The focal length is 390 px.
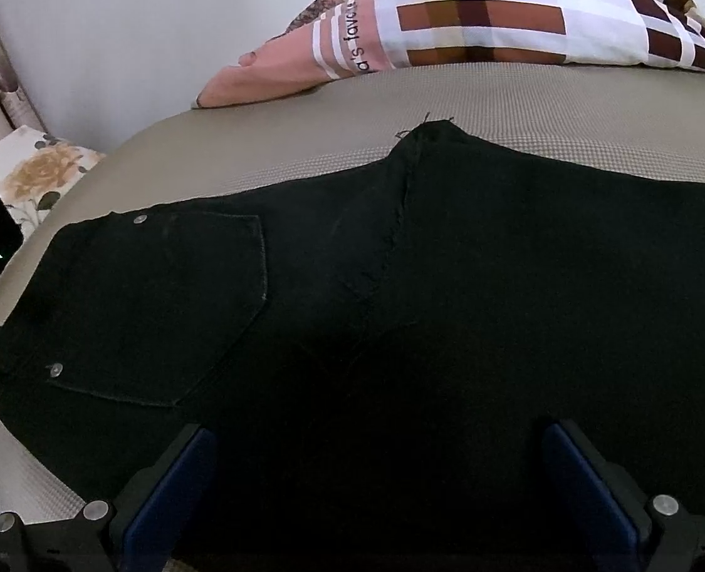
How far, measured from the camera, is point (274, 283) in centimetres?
17.4

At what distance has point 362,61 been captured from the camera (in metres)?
0.371

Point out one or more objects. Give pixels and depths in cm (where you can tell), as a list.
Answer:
- back pocket (162, 302): 18.7 cm
- checked pillow (507, 20): 30.3 cm
- bed (569, 108): 25.6 cm
- floral cushion (37, 171)

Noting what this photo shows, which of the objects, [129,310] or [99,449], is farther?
[129,310]

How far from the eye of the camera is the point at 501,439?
107 millimetres

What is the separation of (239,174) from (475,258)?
9.55 inches

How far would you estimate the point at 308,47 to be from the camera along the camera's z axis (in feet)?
1.232

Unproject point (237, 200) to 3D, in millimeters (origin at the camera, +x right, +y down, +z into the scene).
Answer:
(-68, -51, 220)

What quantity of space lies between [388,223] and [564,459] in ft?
0.413

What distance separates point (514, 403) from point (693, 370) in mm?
70

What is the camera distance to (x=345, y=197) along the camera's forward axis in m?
0.204

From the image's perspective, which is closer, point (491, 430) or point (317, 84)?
point (491, 430)

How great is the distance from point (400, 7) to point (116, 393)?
414mm

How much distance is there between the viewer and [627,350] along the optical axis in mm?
109

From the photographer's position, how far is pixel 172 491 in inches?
3.21

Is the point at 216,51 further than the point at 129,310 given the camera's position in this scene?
Yes

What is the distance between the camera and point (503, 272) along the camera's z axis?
0.473 ft

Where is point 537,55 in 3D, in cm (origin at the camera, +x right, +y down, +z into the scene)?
(18.6, -24.6, 32.0)
